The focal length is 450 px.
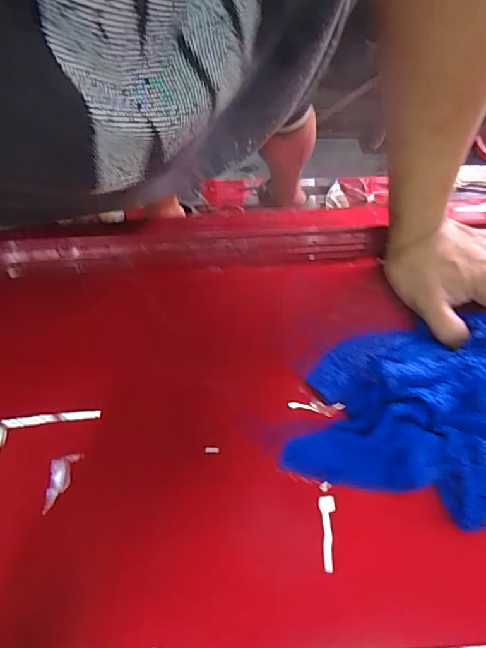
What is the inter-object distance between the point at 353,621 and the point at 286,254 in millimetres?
1540

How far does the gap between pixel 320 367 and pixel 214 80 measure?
21.9 centimetres

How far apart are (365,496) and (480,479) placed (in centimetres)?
152.1

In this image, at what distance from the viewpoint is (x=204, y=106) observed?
25.7 centimetres

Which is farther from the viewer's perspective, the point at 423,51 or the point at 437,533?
the point at 437,533

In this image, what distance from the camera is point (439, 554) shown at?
150.1 cm

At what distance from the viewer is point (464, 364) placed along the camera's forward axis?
13.04 inches

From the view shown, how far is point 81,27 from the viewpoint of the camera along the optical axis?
0.188m

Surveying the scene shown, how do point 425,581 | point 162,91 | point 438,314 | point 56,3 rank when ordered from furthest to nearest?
point 425,581
point 438,314
point 162,91
point 56,3

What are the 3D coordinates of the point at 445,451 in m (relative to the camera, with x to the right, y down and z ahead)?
(0.154, 0.098, 0.316)

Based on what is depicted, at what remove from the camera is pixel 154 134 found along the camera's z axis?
0.236 m

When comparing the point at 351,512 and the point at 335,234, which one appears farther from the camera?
the point at 351,512

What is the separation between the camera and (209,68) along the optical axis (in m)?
0.257

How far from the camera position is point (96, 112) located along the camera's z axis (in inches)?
8.14

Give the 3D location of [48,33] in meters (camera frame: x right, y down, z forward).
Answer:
(-0.071, -0.108, 0.187)

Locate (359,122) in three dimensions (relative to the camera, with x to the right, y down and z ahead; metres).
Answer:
(0.571, -0.946, 2.164)

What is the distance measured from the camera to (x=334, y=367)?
36.8 centimetres

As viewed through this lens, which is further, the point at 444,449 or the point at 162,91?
the point at 444,449

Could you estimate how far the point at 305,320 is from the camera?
42.0cm

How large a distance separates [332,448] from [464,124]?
25.1 cm

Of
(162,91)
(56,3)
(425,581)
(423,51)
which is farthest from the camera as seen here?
(425,581)

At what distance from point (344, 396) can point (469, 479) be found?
11.0 cm

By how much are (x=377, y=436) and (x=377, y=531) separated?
5.009 ft
